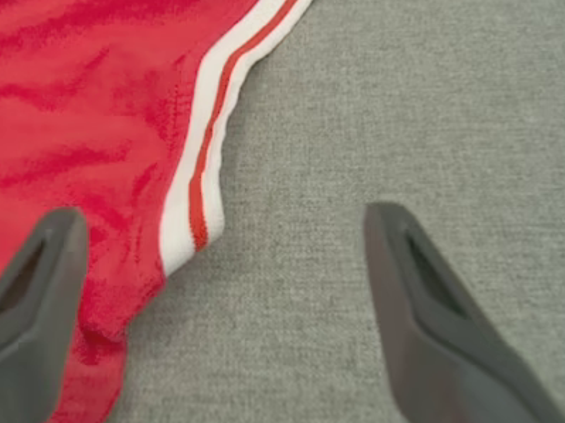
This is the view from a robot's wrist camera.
the spot at x=292, y=388 depth estimate	152 mm
estimated depth of the spot at x=476, y=82	217 mm
the spot at x=391, y=311 z distance from camera	94 mm
distance camera to the spot at x=92, y=89	211 mm
3D dist the spot at x=169, y=79 to the spot at x=476, y=82	93 mm
